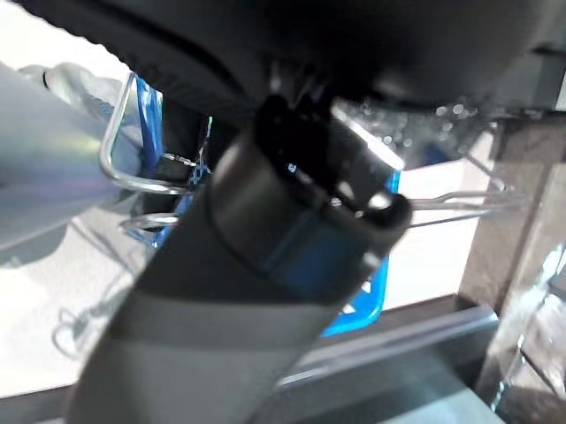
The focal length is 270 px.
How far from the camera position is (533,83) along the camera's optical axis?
1.622ft

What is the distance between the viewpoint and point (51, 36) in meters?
0.383

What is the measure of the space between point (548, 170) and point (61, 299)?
3.591 ft

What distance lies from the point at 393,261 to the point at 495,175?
0.367 m

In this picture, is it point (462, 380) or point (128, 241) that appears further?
point (462, 380)

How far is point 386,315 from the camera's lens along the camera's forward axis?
2.556 feet

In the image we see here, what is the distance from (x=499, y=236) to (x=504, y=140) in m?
0.262

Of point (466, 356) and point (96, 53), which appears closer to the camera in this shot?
point (96, 53)

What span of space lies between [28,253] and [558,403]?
1401 mm

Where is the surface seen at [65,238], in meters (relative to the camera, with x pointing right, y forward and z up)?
(-0.398, 0.477, -0.025)

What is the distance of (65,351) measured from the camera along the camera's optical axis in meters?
0.542

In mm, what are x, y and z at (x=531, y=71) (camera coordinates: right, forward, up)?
(465, 483, 290)

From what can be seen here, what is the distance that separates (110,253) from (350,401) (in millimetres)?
663

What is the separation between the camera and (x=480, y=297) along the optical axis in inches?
31.72

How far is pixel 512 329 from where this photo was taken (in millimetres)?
791

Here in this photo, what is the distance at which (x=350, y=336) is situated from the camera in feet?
2.299

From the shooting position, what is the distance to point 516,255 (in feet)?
2.294

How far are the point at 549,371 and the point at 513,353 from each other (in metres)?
0.098

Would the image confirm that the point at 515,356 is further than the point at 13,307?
Yes

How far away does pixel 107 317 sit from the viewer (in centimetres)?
54.6

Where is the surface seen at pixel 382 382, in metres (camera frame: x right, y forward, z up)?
(0.254, 0.688, -0.411)
